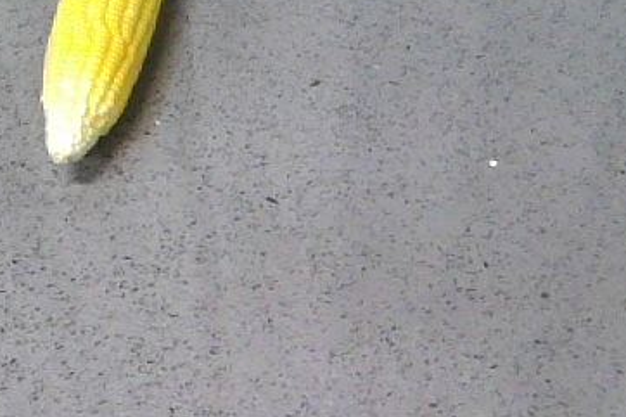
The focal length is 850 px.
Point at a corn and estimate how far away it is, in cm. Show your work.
Position in the image: (104, 19)
Edge pixels: (54, 21), (144, 52)
Apparent span = sqrt((144 - 54)**2 + (52 - 21)**2) = 95 px
Real span ~ 4.5 cm
Depth = focal length * real span / apparent span = 850 * 4.5 / 95 = 40.3 cm
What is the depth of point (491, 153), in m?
0.403
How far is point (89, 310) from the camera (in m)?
0.351
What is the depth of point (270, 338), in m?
0.339
